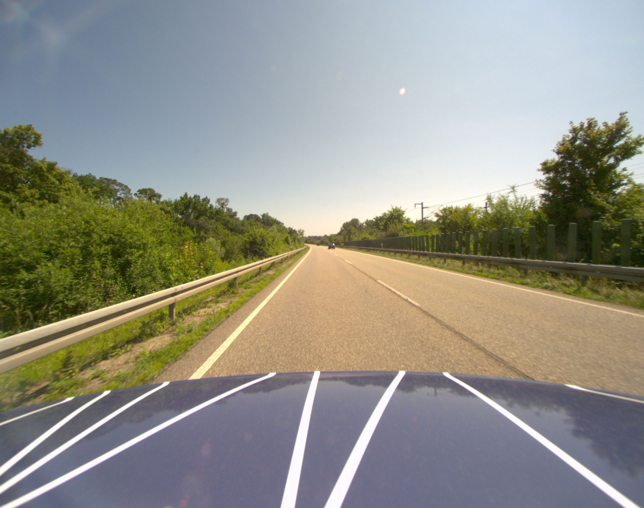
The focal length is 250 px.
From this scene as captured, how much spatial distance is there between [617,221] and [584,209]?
219 cm

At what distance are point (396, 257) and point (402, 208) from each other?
18770mm

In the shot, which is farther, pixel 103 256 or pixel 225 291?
pixel 225 291

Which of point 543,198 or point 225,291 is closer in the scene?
point 225,291

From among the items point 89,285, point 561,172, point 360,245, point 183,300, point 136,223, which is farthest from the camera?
point 360,245

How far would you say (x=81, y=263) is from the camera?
715 cm

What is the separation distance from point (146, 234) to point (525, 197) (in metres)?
18.9

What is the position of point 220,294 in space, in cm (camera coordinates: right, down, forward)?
(-367, 146, 908)

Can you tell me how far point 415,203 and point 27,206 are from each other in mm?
53345

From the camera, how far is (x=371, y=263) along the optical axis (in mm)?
19393

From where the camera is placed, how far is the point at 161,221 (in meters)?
8.82

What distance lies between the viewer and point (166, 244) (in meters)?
9.87

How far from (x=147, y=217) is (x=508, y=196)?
722 inches

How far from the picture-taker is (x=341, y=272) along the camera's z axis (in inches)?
551

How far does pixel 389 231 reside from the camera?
3688 cm

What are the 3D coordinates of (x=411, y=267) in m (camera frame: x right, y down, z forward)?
(5.52, 0.84, 15.62)

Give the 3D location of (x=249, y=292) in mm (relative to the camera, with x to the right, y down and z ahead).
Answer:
(-2605, 1386, 9055)

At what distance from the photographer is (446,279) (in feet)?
35.7

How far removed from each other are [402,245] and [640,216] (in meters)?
15.1

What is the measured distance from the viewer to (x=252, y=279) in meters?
11.8

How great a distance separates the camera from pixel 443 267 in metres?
13.9

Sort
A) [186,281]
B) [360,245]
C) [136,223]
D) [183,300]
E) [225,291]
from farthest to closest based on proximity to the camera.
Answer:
[360,245] > [186,281] > [225,291] > [136,223] > [183,300]

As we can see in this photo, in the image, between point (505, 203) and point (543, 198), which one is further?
point (505, 203)
